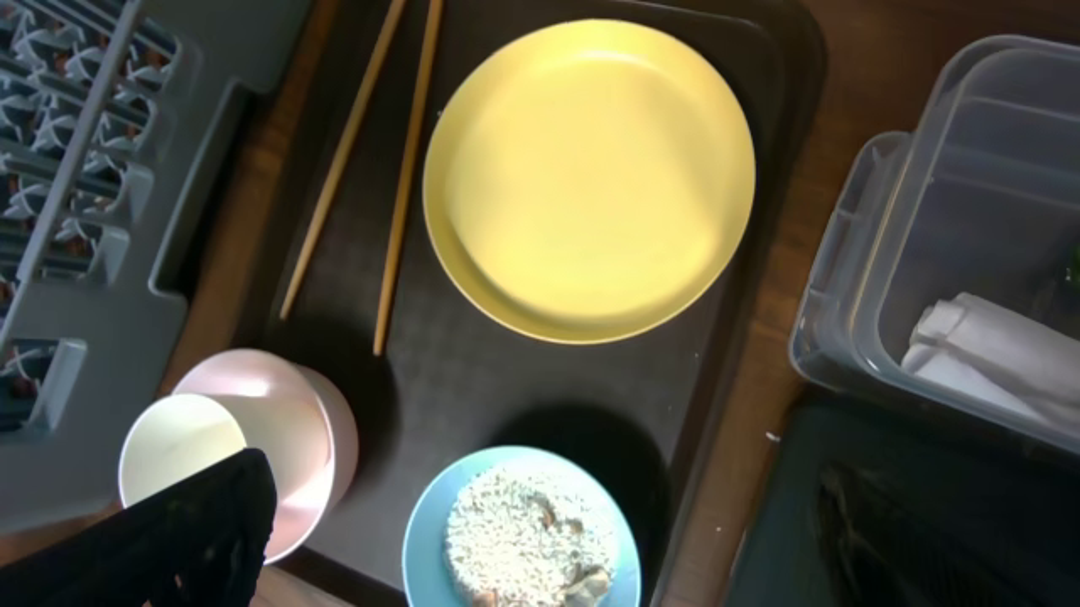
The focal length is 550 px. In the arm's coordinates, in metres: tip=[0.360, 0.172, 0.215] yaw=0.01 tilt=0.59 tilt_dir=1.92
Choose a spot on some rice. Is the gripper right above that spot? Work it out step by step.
Rice: at (530, 533)
Going straight down, the gripper lands at: (620, 411)
Error right in the image ≈ -0.048 m
Error up in the image ≈ -0.066 m
Image right, in the arm's axes = (cos(yaw), sin(yaw)) = (cos(0.01), sin(0.01)) = (1.000, 0.010)
Image up, in the arm's axes = (-sin(yaw), cos(yaw)) = (-0.010, 1.000)
Move = error right × image right + error up × image up = -0.048 × (1.000, 0.010) + (-0.066) × (-0.010, 1.000) = (-0.047, -0.066) m
Goal = tip + move = (0.360, 0.172) + (-0.047, -0.066) = (0.313, 0.106) m
Distance to move = √((-0.047)² + (-0.066)²) = 0.081 m
Lined up (within 0.02 m)? 0.081 ≥ 0.02, so no
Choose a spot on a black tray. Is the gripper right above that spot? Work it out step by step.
Black tray: at (469, 388)
Going straight down, the gripper lands at: (620, 411)
Error right in the image ≈ -0.089 m
Error up in the image ≈ 0.011 m
Image right, in the arm's axes = (cos(yaw), sin(yaw)) = (cos(0.01), sin(0.01)) = (1.000, 0.010)
Image up, in the arm's axes = (-sin(yaw), cos(yaw)) = (-0.010, 1.000)
Move = error right × image right + error up × image up = -0.089 × (1.000, 0.010) + 0.011 × (-0.010, 1.000) = (-0.089, 0.010) m
Goal = tip + move = (0.360, 0.172) + (-0.089, 0.010) = (0.271, 0.182) m
Distance to move = √((-0.089)² + 0.010²) = 0.090 m
Lined up (within 0.02 m)? 0.090 ≥ 0.02, so no
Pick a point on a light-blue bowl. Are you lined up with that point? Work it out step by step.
Light-blue bowl: at (426, 570)
Going straight down, the gripper lands at: (620, 411)
Error right in the image ≈ -0.101 m
Error up in the image ≈ -0.084 m
Image right, in the arm's axes = (cos(yaw), sin(yaw)) = (cos(0.01), sin(0.01)) = (1.000, 0.010)
Image up, in the arm's axes = (-sin(yaw), cos(yaw)) = (-0.010, 1.000)
Move = error right × image right + error up × image up = -0.101 × (1.000, 0.010) + (-0.084) × (-0.010, 1.000) = (-0.100, -0.085) m
Goal = tip + move = (0.360, 0.172) + (-0.100, -0.085) = (0.260, 0.087) m
Distance to move = √((-0.100)² + (-0.085)²) = 0.131 m
Lined up (within 0.02 m)? 0.131 ≥ 0.02, so no
